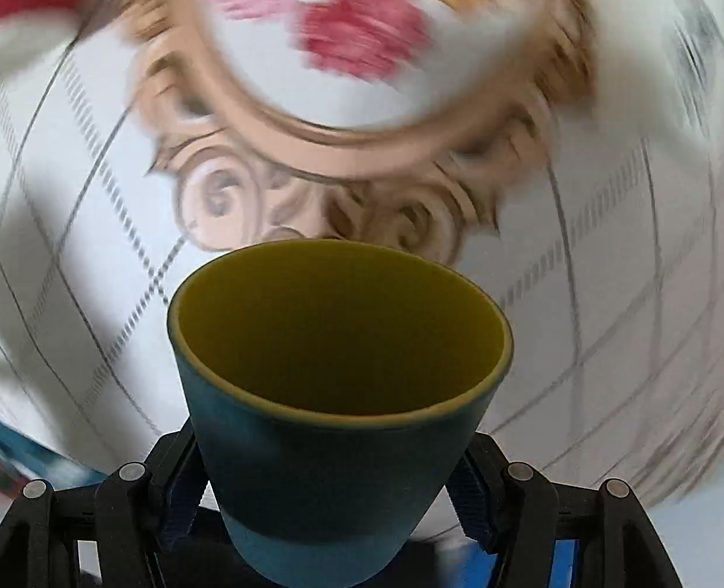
Need depth of the surface at (77, 374) from the camera. approx. 141 mm
Next, the distance between the surface at (83, 206) and the surface at (347, 114). approx. 109 mm
Based on this photo, what's the distance between the surface at (77, 374) and the surface at (425, 275)? approx. 175 mm
depth from camera for the surface at (239, 492) approx. 64 mm
Of the surface at (425, 275) and the surface at (581, 206), which lies nearer to the camera? the surface at (425, 275)
